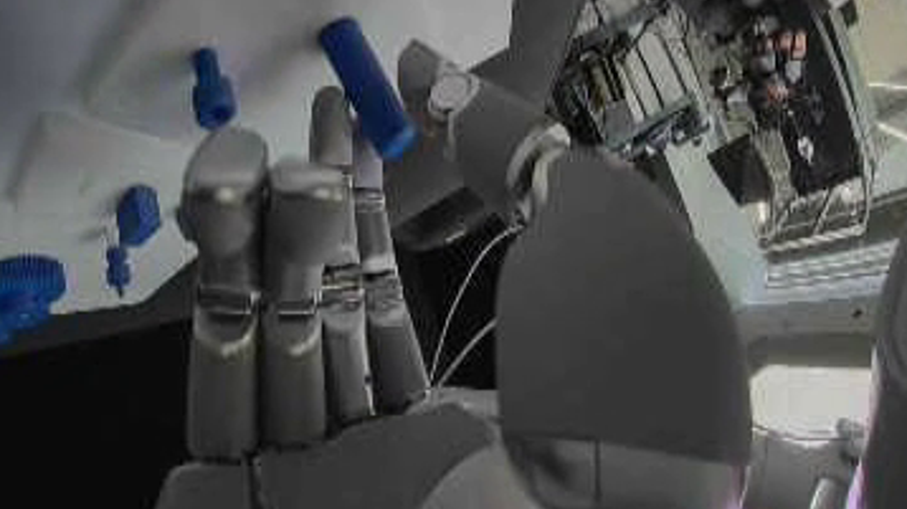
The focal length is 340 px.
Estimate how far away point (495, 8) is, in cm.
17.1
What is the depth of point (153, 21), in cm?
7.4
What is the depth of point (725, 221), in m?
2.59
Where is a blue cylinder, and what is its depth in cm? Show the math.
Location: (381, 117)
Endpoints: (334, 21), (399, 152)
Apparent size = √((399 − 334)² + (152 − 21)²) = 146 px
Physical size ≈ 4.8 cm
Depth = focal length × physical size ÷ apparent size = 340 × 4.8 ÷ 146 = 11.2 cm
